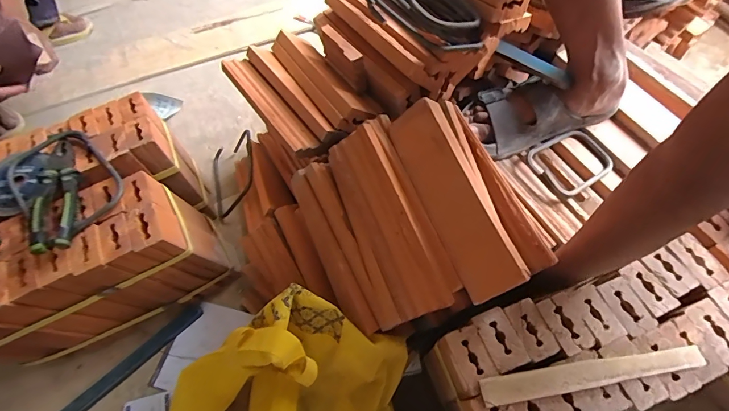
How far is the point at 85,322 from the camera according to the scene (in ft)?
1.88

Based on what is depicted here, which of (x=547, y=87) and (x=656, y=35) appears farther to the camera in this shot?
(x=656, y=35)

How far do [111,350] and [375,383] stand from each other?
18.33 inches

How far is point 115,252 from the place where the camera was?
1.601ft

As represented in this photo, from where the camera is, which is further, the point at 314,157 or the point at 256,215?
the point at 256,215

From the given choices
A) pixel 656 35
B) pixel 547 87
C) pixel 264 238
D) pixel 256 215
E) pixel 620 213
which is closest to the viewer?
pixel 620 213

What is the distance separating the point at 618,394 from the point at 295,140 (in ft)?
1.56

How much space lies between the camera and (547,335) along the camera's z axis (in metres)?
0.42

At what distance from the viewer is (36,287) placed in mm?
469

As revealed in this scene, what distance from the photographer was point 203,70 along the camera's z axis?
0.97m

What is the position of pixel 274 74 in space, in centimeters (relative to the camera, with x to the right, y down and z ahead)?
(-13.9, -20.3, 59.3)

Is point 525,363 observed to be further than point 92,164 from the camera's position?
No

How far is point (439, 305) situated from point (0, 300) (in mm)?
521

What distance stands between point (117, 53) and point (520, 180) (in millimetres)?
1041

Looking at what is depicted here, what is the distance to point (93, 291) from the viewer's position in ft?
1.69

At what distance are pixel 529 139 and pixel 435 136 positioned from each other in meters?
0.20

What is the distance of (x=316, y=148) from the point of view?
0.52m

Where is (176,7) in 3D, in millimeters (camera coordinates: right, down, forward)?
(-542, -572, 1104)

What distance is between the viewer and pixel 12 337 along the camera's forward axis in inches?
19.82

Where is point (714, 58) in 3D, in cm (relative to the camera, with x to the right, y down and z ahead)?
(85.6, -35.9, 93.5)

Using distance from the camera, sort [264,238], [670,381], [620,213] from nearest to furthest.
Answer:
[620,213]
[670,381]
[264,238]

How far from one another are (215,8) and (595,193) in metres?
1.09

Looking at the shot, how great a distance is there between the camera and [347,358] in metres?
0.50
